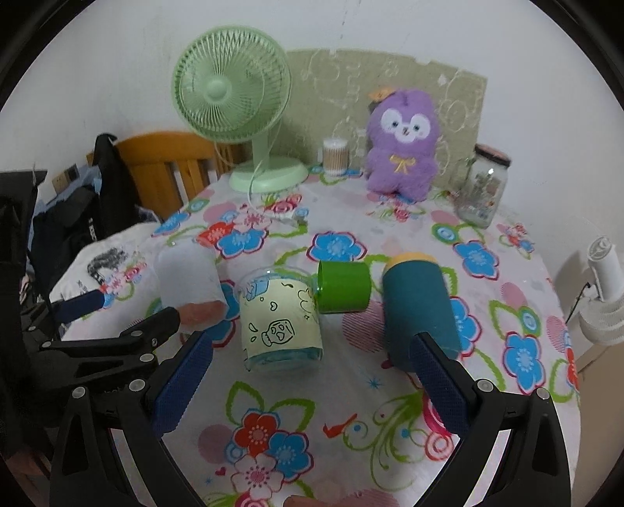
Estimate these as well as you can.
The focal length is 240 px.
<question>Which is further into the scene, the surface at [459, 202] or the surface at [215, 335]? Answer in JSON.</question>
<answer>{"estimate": "surface at [459, 202]"}</answer>
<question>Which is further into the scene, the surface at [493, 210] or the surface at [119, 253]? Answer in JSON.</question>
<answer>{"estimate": "surface at [119, 253]"}</answer>
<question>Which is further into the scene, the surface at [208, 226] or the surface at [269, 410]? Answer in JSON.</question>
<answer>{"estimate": "surface at [208, 226]"}</answer>
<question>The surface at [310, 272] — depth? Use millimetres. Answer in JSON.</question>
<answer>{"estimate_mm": 289}</answer>
